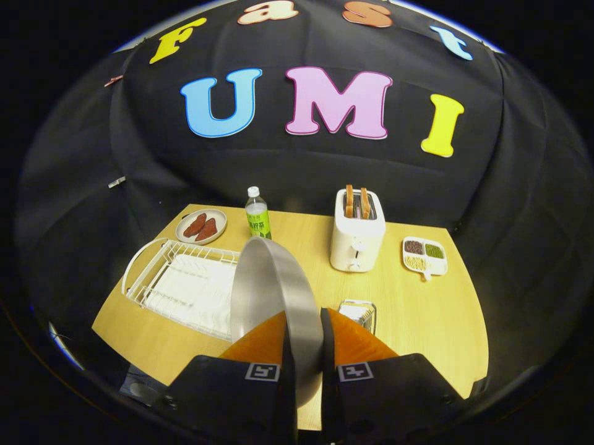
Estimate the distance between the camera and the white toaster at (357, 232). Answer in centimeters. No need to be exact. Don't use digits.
forty-two centimetres
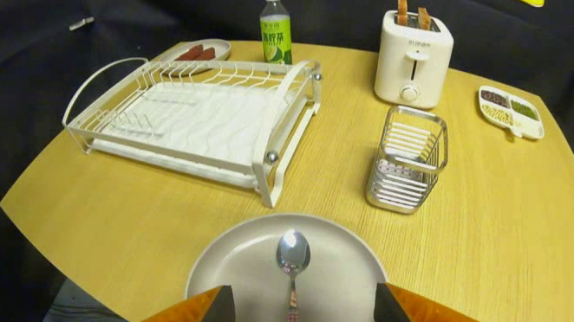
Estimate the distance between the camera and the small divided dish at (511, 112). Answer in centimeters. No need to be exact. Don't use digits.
forty-two centimetres
